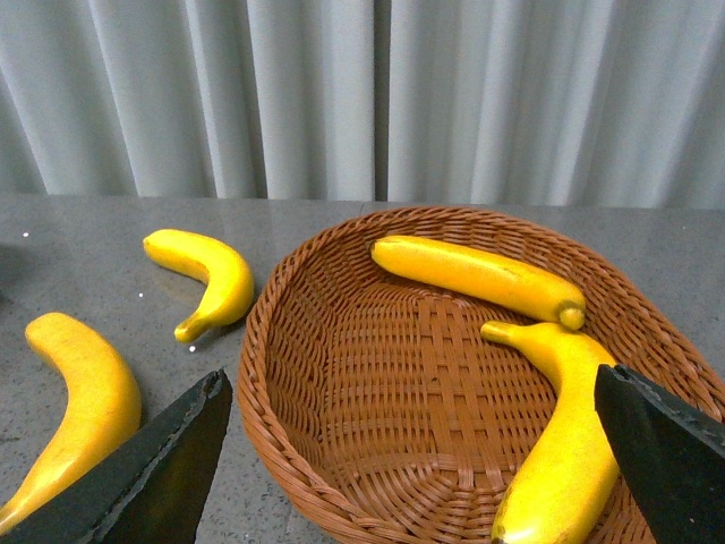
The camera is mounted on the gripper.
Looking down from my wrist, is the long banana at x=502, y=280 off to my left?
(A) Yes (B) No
(B)

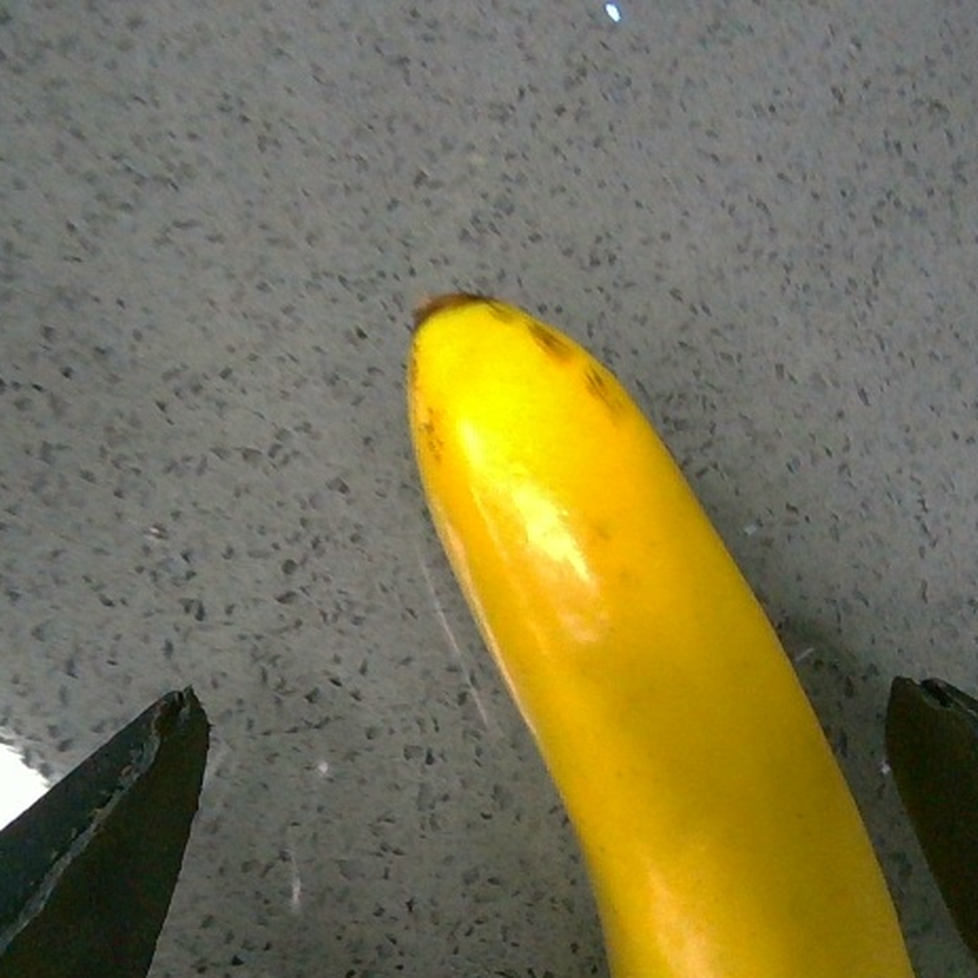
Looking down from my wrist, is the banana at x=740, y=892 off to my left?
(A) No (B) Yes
(A)

